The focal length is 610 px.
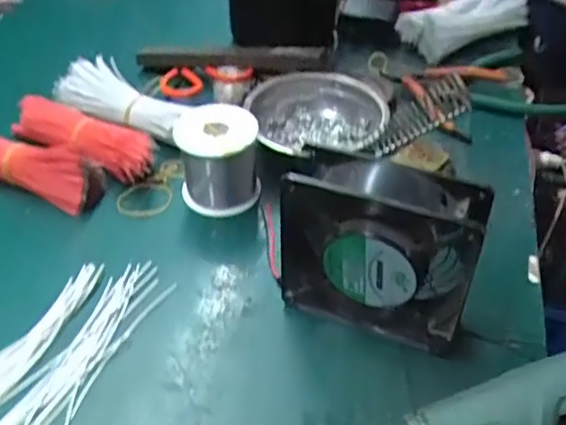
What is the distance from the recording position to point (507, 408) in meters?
0.224

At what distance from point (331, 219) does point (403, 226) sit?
0.144 ft

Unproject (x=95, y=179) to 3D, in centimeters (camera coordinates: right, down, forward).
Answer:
(-15.8, -2.8, 51.6)

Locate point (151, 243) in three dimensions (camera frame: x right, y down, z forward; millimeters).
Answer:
(-104, 24, 482)

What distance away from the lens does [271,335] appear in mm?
428

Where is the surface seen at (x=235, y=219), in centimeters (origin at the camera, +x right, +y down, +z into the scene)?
(-3.9, 0.6, 49.8)

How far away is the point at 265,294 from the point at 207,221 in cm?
9.1

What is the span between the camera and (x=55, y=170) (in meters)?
0.500

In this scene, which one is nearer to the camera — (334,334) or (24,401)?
(24,401)

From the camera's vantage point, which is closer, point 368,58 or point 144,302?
point 144,302

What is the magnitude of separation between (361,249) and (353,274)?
0.022 meters

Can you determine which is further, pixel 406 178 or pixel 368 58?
pixel 368 58

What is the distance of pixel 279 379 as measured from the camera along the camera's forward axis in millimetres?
400

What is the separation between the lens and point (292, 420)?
0.375 metres

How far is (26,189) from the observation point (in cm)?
51.3

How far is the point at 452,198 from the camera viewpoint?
0.359m

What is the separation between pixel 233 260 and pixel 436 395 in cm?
18.0

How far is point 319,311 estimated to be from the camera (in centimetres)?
43.2

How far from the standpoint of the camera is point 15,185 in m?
0.517

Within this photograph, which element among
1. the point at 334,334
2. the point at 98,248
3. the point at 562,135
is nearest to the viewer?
the point at 334,334

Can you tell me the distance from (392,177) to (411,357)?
0.130m

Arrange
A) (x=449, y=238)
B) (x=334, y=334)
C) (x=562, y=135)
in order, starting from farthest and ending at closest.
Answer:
(x=562, y=135) > (x=334, y=334) > (x=449, y=238)

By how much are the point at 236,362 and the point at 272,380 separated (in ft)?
0.089
